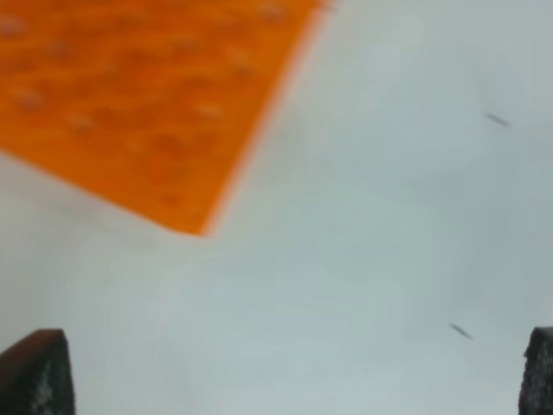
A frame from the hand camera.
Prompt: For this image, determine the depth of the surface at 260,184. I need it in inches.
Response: 14.0 inches

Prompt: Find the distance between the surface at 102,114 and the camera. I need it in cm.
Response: 33.4 centimeters

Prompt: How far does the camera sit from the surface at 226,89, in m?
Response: 0.339 meters

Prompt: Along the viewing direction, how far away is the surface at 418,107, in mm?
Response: 353 millimeters

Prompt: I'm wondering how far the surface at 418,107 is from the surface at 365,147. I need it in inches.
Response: 1.5 inches

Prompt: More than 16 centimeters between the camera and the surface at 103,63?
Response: yes

